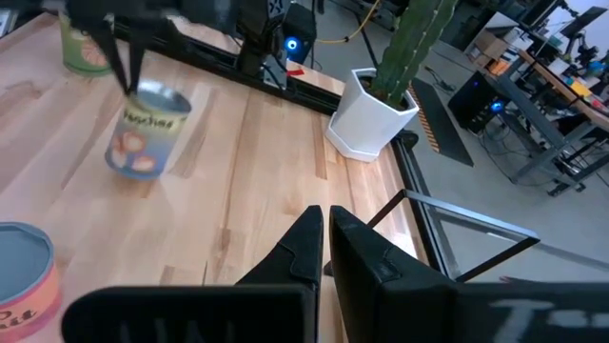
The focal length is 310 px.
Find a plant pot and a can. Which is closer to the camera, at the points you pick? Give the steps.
Plant pot: at (366, 123), depth ≈ 57.1 cm
Can: at (157, 108), depth ≈ 32.3 cm
Comparison: 32.3 < 57.1
Answer: can
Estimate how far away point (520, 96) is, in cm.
332.7
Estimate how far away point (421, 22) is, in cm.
47.6
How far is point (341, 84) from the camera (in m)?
0.835
